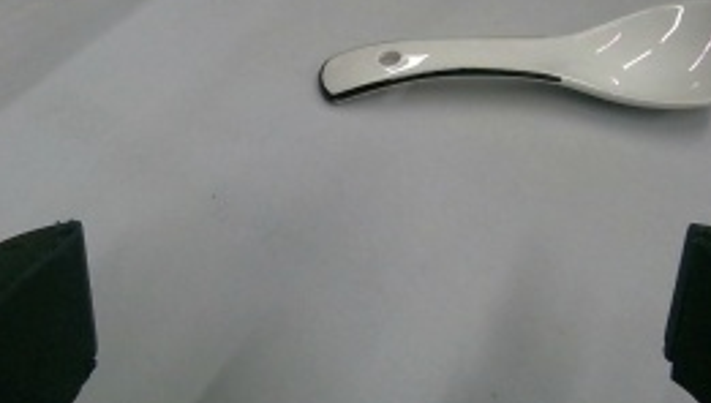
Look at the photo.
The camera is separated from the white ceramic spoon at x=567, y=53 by 0.180m.
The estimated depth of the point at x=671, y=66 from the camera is 0.182m.
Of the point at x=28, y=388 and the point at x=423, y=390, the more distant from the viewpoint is the point at x=423, y=390.
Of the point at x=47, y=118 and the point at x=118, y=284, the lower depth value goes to the point at x=118, y=284.
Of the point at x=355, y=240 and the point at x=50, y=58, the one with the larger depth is the point at x=50, y=58.
